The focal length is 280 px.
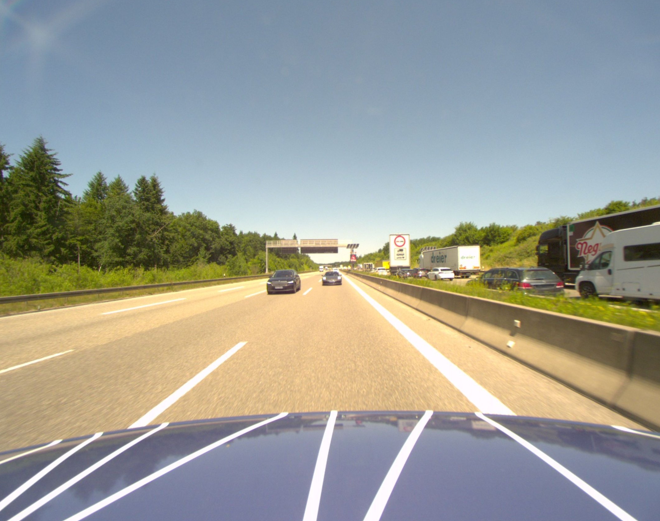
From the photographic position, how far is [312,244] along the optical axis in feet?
226

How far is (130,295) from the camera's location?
19.9 meters

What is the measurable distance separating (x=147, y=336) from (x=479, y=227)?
71673 mm

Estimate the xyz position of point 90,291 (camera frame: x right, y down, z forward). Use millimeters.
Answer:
(-15823, 2051, 18916)

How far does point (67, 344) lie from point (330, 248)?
60.4 metres

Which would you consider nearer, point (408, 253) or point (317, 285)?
point (408, 253)

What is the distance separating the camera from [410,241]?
56.9 feet

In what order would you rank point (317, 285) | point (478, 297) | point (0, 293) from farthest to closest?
point (317, 285), point (0, 293), point (478, 297)

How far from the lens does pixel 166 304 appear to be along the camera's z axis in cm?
1545

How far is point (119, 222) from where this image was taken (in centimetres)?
5473

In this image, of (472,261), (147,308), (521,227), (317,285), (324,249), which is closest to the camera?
(147,308)

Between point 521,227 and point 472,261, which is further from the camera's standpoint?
point 521,227

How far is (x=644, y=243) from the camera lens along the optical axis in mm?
9125

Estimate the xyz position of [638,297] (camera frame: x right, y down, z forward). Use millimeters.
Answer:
(10481, 1254, 9305)

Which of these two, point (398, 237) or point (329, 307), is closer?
point (329, 307)

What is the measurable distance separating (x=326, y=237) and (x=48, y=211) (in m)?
48.7

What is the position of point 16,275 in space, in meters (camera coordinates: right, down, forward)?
(-20.13, 0.99, 18.51)

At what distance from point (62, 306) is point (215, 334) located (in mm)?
13053

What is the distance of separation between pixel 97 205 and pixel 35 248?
32.1 m

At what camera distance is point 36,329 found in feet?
30.0

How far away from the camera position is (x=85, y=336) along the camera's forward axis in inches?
312

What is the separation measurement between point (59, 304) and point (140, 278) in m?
13.4

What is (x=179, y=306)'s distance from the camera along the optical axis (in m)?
14.2
